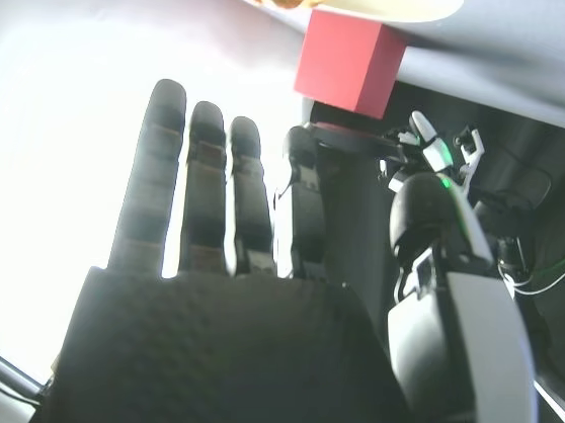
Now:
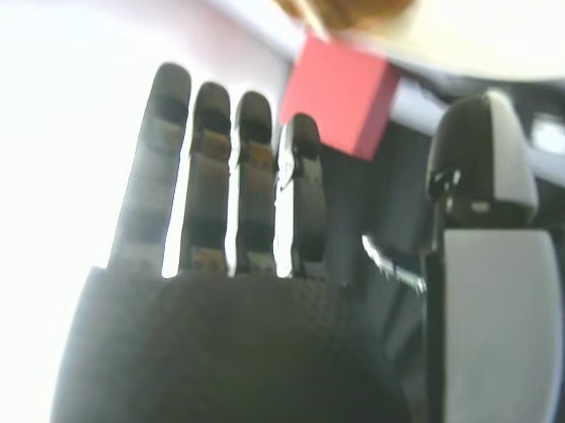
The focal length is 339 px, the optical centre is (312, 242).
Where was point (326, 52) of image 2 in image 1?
[329, 23]
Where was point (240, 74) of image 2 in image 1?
[262, 54]
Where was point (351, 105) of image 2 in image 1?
[352, 69]
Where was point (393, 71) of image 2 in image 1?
[391, 33]
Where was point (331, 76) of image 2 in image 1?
[334, 44]
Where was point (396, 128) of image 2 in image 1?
[422, 94]
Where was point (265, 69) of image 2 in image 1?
[286, 47]
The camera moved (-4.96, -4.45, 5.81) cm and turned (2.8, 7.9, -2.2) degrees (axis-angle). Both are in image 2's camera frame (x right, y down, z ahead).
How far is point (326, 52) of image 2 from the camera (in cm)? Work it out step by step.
In image 1: (329, 23)
Lens distortion: small
With the camera's turn undone = (329, 23) rotated by (-2.8, -7.9, 2.2) degrees = (290, 45)
Disparity in x = 290 − 326 = -36 px
Pixels from centre = 290 − 312 = -22 px
Depth = (focal length × move right − pixels from centre × move ahead) ÷ disparity = (339 × (-4.96) − (-22) × 5.81) ÷ (-36) = (-1681.44 − (-127.82)) ÷ (-36) = -1553.62 ÷ (-36) = 43.2 cm
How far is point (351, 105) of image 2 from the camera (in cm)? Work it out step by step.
In image 1: (352, 69)
Lens distortion: small
With the camera's turn undone = (352, 69) rotated by (-2.8, -7.9, 2.2) degrees = (311, 91)
Disparity in x = 311 − 351 = -40 px
Pixels from centre = 311 − 312 = -1 px
Depth = (focal length × move right − pixels from centre × move ahead) ÷ disparity = (339 × (-4.96) − (-1) × 5.81) ÷ (-40) = (-1681.44 − (-5.81)) ÷ (-40) = -1675.63 ÷ (-40) = 41.9 cm
